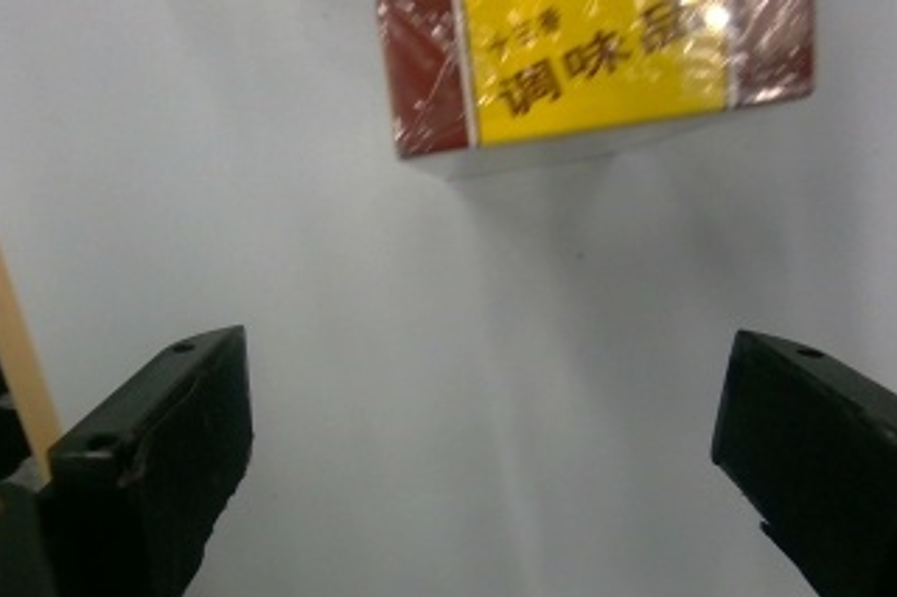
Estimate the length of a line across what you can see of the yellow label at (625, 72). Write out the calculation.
Physical span ≈ 3.5 cm
Opposite edges: (475, 72), (727, 72)
Apparent span = 727 - 475 = 252 px
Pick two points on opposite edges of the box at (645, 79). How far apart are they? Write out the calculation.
Physical span ≈ 5.8 cm
Opposite edges: (391, 79), (811, 79)
Apparent span = 811 - 391 = 420 px
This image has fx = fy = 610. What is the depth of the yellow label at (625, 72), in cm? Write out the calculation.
Depth = focal length × physical span / apparent span = 610 × 3.5 / 252 = 8.5 cm
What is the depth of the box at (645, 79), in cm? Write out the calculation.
Depth = focal length × physical span / apparent span = 610 × 5.8 / 420 = 8.4 cm
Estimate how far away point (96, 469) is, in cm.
5.9
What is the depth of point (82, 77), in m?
0.212
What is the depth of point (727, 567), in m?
0.228
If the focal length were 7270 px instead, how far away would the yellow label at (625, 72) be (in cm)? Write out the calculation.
Depth = focal length × physical span / apparent span = 7270 × 3.5 / 252 = 101.0 cm
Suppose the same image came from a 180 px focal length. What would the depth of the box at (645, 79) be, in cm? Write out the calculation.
Depth = focal length × physical span / apparent span = 180 × 5.8 / 420 = 2.5 cm
